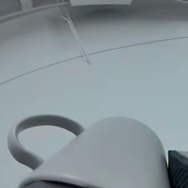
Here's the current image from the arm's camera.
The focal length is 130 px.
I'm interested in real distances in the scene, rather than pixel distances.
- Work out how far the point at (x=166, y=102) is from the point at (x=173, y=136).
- 0.31m
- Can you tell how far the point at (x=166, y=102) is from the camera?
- 1.01m
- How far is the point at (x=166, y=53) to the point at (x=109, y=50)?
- 0.67m
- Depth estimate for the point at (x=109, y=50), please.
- 1.34m
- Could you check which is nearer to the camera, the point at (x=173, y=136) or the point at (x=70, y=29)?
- the point at (x=173, y=136)
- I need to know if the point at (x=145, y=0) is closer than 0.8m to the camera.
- no
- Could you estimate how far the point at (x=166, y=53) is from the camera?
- 1.32m
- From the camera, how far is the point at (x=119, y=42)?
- 1.40m
